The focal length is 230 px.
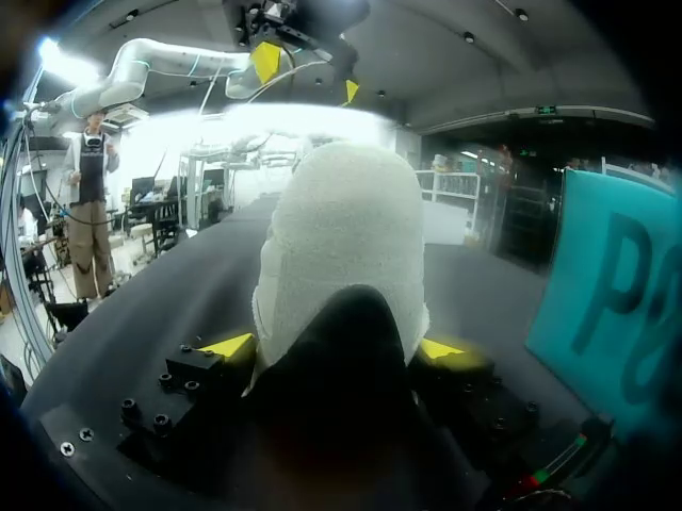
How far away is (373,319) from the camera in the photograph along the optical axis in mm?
70

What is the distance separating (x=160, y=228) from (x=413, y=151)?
17.055 ft

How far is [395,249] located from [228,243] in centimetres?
37.8

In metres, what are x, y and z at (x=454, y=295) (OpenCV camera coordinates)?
(0.143, 0.044, 0.238)

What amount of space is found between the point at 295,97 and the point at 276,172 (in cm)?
173.3

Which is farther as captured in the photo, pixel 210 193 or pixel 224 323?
pixel 210 193

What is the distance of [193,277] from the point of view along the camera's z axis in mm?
229

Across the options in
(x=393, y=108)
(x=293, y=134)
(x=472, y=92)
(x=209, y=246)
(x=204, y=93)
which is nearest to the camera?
(x=209, y=246)

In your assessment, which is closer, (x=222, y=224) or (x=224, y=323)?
(x=224, y=323)

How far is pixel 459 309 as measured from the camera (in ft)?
0.671

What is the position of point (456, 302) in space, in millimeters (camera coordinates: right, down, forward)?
(135, 49, 220)

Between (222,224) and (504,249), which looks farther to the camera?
(504,249)

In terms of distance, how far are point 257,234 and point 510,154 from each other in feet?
12.613

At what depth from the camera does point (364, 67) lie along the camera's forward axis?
2.935 metres

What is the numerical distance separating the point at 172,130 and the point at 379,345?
202.37 inches

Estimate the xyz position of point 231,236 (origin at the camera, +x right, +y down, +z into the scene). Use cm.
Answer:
(-21.2, -4.5, 43.3)

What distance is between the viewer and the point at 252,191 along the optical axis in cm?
372.1

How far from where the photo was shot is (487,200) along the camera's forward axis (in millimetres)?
2799

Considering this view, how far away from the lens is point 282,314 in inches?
3.03

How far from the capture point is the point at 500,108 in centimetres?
224.6

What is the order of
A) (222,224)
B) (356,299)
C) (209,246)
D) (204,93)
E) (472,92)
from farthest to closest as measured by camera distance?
(204,93) → (472,92) → (222,224) → (209,246) → (356,299)

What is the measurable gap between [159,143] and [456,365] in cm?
521.9

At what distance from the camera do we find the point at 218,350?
0.082m
